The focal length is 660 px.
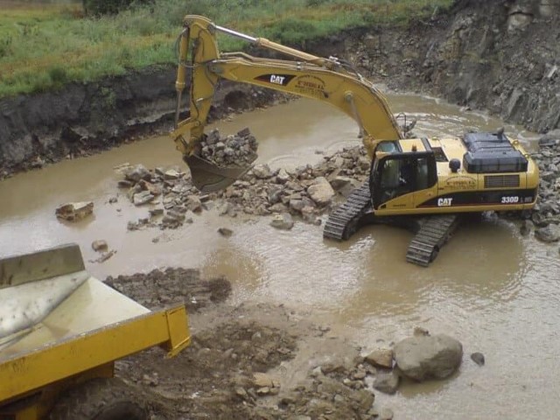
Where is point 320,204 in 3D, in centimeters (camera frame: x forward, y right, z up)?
(1324, 82, 11)

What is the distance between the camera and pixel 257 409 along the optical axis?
765 cm

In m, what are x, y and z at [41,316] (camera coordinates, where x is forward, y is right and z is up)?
(7.00, -2.53, -1.13)

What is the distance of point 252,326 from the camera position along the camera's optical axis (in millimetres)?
9484

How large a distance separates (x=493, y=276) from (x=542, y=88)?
9.58m

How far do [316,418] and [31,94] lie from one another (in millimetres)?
12470

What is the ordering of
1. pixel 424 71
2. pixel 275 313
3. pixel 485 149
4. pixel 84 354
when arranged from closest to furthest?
pixel 84 354, pixel 275 313, pixel 485 149, pixel 424 71

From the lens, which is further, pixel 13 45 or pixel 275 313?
pixel 13 45

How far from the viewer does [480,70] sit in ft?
68.7

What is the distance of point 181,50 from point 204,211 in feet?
11.2

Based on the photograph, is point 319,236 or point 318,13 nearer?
point 319,236

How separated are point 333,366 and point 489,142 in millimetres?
5798

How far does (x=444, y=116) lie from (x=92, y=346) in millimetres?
16161

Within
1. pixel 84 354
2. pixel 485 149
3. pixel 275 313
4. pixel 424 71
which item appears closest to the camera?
pixel 84 354

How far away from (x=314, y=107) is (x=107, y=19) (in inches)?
362

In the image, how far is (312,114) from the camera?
20.2 m

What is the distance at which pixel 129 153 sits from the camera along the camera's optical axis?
17406 millimetres

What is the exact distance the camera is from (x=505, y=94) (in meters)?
19.6

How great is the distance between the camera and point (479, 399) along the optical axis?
832cm

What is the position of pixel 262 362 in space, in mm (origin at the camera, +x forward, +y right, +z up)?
(8688, -237, -2016)

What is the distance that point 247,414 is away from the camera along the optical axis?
7.47m

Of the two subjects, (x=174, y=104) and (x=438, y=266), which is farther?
(x=174, y=104)

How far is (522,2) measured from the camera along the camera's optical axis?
67.7 ft
